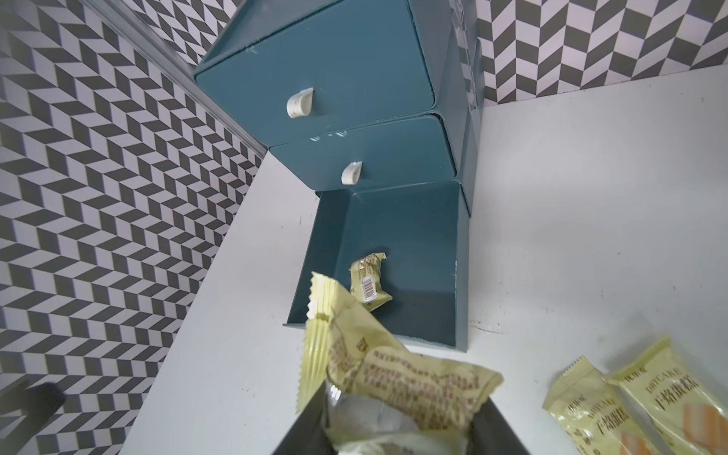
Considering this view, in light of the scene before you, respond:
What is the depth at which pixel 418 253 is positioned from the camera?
0.314 metres

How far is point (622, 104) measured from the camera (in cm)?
30.6

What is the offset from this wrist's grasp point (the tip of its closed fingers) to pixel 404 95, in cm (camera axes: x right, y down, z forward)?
(1.3, -14.2, 8.1)

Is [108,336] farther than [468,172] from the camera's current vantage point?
Yes

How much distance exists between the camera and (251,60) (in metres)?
0.173

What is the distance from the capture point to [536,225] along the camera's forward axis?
0.929ft

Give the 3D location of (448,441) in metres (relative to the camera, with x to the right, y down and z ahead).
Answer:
(0.017, 0.047, 0.063)

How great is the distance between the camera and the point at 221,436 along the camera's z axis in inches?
13.82

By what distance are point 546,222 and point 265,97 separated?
297 millimetres

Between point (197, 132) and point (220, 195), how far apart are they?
13.1 centimetres

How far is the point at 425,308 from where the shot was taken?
289mm

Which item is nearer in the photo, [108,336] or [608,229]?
[608,229]

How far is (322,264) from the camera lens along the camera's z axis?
0.339 m

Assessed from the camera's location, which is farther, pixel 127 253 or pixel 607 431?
pixel 127 253

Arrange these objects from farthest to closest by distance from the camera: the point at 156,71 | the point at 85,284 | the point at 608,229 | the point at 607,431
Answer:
the point at 156,71 → the point at 85,284 → the point at 608,229 → the point at 607,431

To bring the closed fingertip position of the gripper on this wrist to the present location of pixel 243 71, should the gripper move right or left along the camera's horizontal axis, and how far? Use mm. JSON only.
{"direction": "left", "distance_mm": 102}

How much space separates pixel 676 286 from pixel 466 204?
184 mm

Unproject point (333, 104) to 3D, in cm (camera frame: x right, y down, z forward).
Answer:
(-3.4, -9.3, 19.2)

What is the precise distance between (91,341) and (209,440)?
0.283m

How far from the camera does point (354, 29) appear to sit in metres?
0.146

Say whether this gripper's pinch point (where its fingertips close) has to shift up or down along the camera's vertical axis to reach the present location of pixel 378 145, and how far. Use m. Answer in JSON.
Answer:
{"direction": "up", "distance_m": 0.126}

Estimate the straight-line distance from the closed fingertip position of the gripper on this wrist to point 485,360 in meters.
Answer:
0.195

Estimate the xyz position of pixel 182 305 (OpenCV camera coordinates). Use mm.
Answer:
(-423, 139, 546)

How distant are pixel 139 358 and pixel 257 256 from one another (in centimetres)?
30.3

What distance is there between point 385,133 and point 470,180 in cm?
13.8

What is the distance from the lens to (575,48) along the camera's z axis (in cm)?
30.7

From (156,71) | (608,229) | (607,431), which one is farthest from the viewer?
(156,71)
